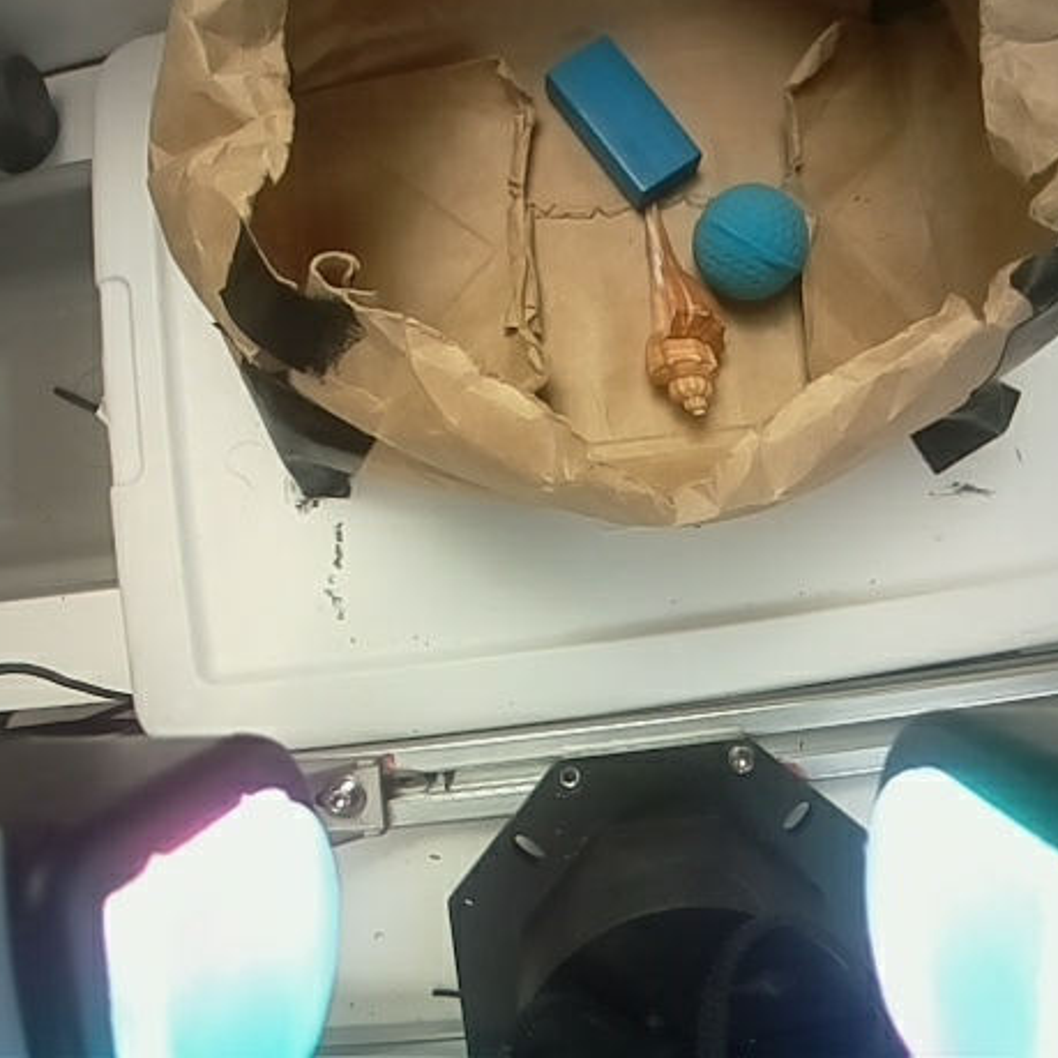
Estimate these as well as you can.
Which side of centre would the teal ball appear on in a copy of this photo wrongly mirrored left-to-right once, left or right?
Left
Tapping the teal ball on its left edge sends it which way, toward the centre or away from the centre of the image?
Away from the centre
